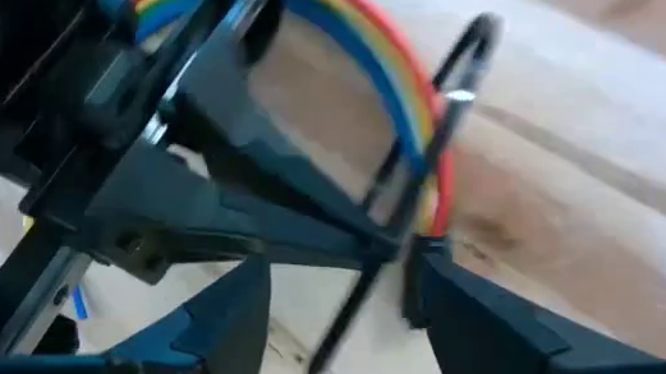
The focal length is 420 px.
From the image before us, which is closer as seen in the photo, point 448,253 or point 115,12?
point 115,12

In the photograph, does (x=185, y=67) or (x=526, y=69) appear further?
(x=526, y=69)

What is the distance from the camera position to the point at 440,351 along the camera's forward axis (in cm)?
9.1

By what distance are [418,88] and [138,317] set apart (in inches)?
7.58

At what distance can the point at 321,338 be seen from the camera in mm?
191

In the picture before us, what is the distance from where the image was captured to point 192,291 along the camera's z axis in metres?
0.21

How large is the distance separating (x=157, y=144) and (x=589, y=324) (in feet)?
0.54

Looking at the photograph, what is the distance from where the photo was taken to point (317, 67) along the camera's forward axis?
0.18 meters

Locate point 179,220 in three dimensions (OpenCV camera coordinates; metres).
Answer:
(-0.043, 0.009, 0.113)

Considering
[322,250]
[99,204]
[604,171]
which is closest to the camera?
[99,204]

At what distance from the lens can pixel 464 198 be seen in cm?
16.8

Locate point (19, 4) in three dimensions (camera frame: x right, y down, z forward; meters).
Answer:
(-0.072, -0.042, 0.092)

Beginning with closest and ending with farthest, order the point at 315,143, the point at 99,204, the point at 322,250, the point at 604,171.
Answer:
the point at 99,204
the point at 322,250
the point at 604,171
the point at 315,143

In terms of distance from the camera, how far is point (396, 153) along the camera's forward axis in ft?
0.58

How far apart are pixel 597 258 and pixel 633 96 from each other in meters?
0.06

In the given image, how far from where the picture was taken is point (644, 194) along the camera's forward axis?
150 millimetres

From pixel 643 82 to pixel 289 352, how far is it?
0.18m

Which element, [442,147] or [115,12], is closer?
[115,12]

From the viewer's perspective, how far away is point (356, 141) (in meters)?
0.18

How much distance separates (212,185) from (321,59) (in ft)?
0.30

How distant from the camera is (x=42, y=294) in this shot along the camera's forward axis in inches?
4.02

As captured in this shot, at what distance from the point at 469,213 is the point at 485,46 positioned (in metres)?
0.07

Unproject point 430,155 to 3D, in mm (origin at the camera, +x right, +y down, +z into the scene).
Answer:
(35, -11, 154)
